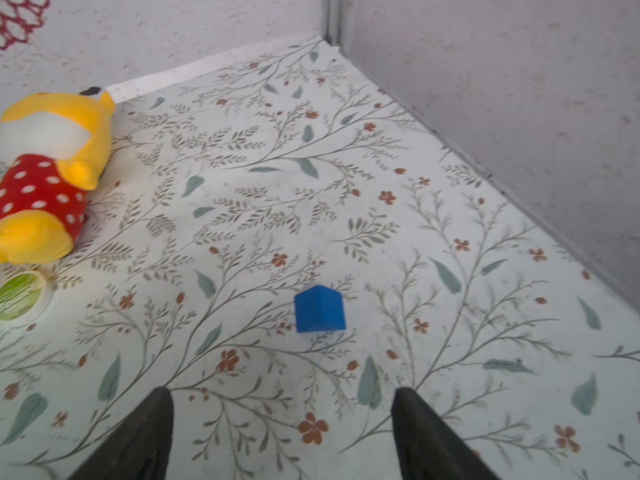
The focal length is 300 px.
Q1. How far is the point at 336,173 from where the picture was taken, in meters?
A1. 0.340

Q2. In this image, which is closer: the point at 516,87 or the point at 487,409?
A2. point at 487,409

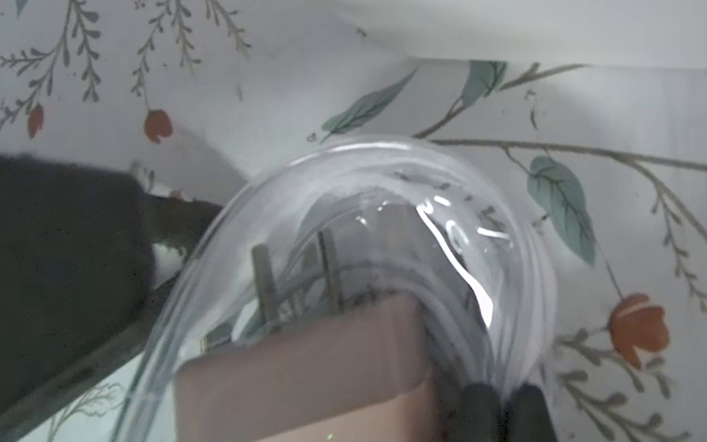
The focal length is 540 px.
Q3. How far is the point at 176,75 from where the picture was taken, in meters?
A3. 0.179

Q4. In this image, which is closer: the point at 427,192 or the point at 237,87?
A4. point at 427,192

